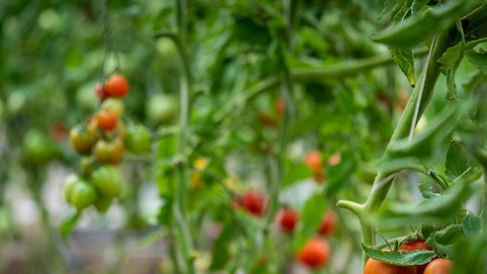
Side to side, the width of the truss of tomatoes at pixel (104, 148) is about 117mm.
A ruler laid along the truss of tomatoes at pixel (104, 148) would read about 196mm.
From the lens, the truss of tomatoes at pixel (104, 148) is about 1216mm away.
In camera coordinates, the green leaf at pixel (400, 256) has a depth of 808mm.
